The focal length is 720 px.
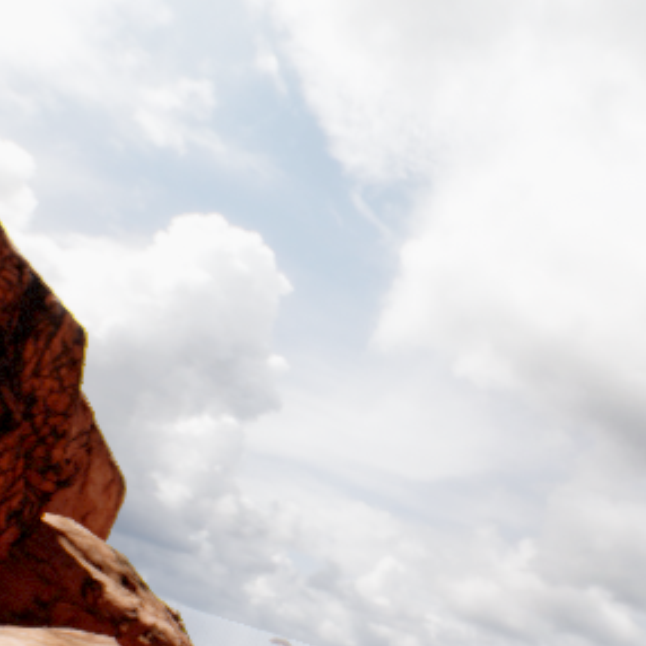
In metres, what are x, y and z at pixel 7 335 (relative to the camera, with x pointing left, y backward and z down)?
(6.48, -16.27, 0.48)

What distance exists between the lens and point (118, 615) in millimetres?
19205

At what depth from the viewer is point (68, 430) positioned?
20.0 metres

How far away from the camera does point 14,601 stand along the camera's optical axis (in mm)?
16996

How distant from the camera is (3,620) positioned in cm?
1029

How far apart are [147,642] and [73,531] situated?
5297 mm

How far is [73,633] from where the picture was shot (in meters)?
10.4

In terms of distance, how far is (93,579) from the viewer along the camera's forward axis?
64.5 ft

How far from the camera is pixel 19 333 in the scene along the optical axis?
698 inches

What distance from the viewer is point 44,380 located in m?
18.8

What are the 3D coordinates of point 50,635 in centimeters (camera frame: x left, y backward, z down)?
(365, -984, 435)

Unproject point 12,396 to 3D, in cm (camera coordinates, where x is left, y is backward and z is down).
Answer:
(608, -1529, 166)

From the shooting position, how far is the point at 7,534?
55.1ft
